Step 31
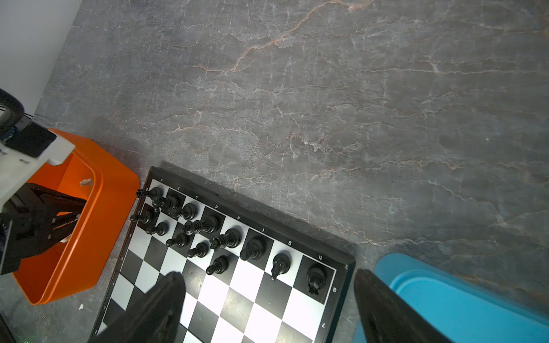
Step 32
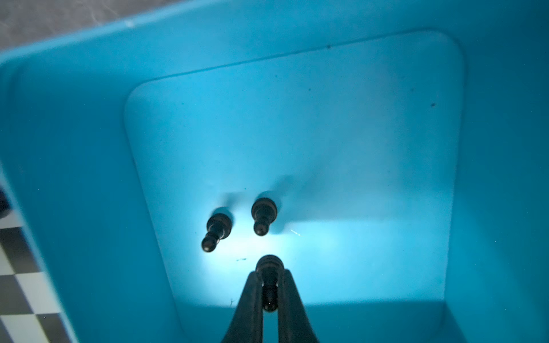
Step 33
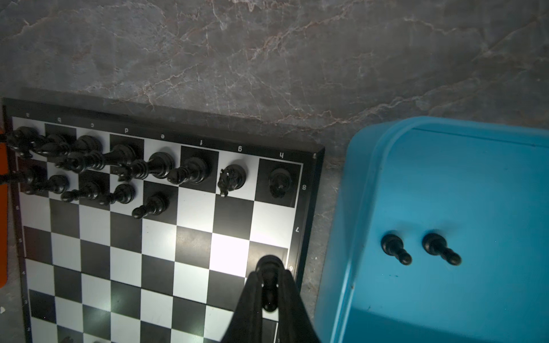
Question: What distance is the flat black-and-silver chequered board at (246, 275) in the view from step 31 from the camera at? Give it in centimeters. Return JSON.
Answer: {"result_cm": 20.6}

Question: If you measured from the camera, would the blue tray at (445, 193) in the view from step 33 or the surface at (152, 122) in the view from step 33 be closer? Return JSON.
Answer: {"result": "blue tray at (445, 193) in the view from step 33"}

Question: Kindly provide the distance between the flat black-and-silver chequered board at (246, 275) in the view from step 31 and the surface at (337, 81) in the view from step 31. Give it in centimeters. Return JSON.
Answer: {"result_cm": 22.8}

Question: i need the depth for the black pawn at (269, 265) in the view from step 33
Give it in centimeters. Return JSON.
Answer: {"result_cm": 9.8}

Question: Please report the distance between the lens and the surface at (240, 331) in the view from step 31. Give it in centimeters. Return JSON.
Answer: {"result_cm": 19.9}

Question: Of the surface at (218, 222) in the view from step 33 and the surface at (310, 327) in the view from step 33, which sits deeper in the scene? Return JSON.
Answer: {"result": "surface at (218, 222) in the view from step 33"}

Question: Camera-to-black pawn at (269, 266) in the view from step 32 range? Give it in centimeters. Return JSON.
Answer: {"result_cm": 9.6}

